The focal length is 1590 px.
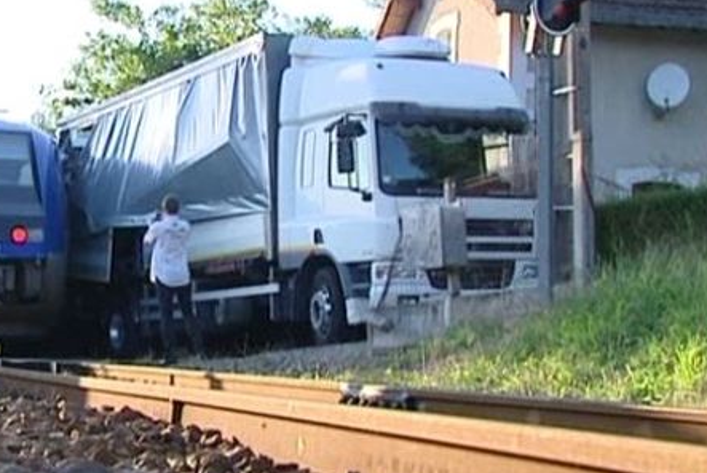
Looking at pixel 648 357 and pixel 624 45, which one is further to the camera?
pixel 624 45

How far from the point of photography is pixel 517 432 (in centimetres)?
533

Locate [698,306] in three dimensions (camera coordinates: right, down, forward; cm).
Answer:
(251, 51, 1166)

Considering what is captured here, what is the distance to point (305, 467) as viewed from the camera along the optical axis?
6.91m

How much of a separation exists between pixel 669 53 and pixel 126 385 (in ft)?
71.5

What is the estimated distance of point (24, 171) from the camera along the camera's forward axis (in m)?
21.4

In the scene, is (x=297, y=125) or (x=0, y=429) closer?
(x=0, y=429)

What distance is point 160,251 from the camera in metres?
18.6

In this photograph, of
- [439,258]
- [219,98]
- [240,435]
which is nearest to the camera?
[240,435]

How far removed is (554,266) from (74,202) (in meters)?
11.1

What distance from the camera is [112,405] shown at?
33.6 ft

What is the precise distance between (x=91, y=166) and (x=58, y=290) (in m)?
3.46

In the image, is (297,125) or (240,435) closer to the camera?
(240,435)

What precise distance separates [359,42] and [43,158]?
5.14m

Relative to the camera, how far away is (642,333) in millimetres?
11939

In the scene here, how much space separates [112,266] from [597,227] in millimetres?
6989

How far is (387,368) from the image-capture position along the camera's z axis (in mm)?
13883

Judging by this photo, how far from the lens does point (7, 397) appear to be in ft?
38.9

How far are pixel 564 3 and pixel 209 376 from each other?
16.9 ft

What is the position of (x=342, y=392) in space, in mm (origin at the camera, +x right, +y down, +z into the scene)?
(-60, 832, 8538)

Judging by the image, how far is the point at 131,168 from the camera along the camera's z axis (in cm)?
2221

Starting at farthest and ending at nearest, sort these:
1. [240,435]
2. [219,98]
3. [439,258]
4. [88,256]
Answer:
[88,256]
[219,98]
[439,258]
[240,435]

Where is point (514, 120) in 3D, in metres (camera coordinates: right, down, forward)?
(1.84, -1.32, 18.24)
